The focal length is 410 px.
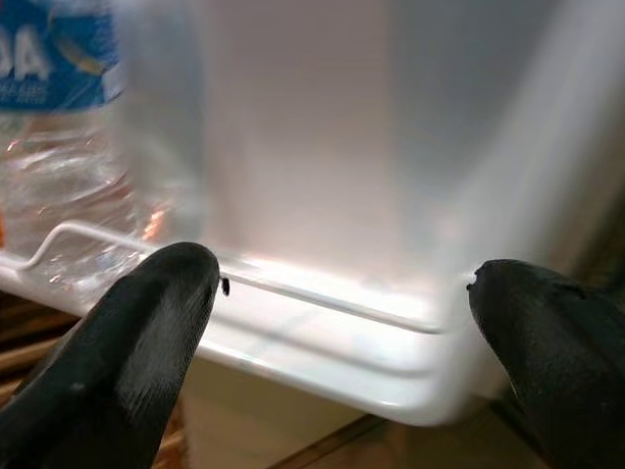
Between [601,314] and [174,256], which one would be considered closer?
[601,314]

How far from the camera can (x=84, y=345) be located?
59 millimetres

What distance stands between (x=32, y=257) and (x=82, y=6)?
0.12 meters

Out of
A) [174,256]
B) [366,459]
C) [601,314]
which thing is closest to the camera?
[601,314]

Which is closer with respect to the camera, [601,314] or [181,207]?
[601,314]

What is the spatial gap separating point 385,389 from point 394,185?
9.0cm

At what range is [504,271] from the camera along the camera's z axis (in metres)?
0.09

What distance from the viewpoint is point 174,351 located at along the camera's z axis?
0.252 feet

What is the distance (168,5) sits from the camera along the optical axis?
18.1 cm

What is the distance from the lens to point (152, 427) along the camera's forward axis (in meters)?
0.07

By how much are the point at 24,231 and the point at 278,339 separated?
0.437 feet

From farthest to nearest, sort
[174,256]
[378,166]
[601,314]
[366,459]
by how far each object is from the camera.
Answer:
1. [366,459]
2. [378,166]
3. [174,256]
4. [601,314]

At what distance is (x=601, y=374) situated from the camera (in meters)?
0.06

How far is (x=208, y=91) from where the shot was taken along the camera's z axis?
20.0 cm

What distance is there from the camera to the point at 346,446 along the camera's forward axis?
0.87m

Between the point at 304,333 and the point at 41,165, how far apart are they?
138 millimetres

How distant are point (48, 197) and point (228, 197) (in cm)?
8.4

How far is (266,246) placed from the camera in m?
0.23

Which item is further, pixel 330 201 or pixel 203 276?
pixel 330 201

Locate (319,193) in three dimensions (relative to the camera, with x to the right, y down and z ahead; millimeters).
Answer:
(3, -21, 205)

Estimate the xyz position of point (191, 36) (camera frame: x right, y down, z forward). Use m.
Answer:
(-0.055, -0.091, 0.187)

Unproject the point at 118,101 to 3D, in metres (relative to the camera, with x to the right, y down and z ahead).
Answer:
(-0.089, -0.061, 0.189)

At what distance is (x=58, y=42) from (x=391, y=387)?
0.19 meters
